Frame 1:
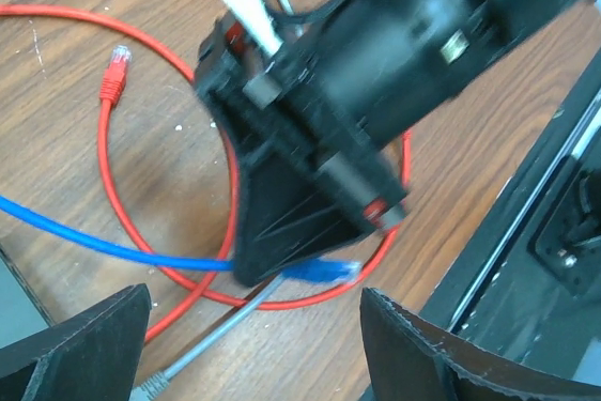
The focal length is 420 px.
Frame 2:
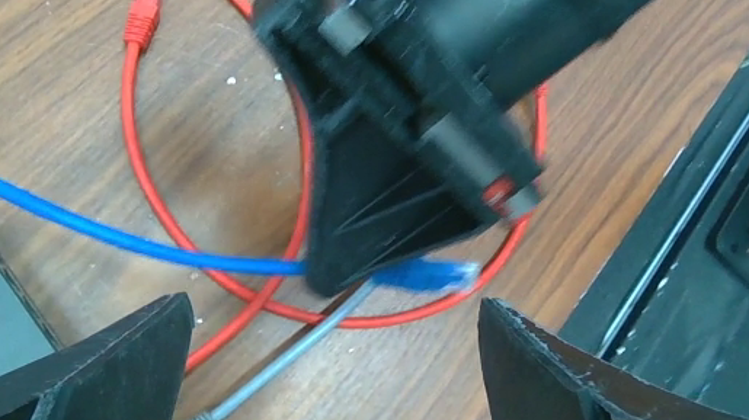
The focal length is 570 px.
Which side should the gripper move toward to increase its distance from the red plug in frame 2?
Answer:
Right.
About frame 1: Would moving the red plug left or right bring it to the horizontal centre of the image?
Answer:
Right.
